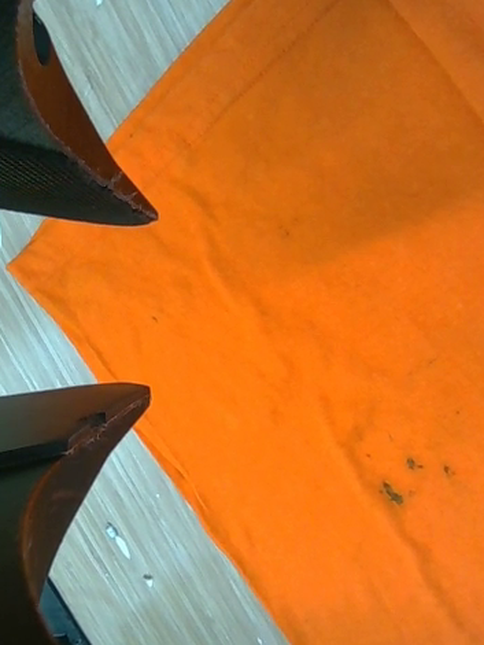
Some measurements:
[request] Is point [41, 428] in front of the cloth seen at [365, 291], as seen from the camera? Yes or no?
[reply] yes
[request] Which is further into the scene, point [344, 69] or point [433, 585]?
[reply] point [433, 585]
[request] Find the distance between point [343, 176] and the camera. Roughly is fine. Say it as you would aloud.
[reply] twenty-one centimetres
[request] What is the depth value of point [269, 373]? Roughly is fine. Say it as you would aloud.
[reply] twenty-six centimetres
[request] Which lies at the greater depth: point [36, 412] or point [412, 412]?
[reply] point [412, 412]
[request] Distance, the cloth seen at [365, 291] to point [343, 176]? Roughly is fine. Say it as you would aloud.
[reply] five centimetres
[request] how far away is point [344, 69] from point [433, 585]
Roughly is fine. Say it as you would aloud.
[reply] twenty-four centimetres
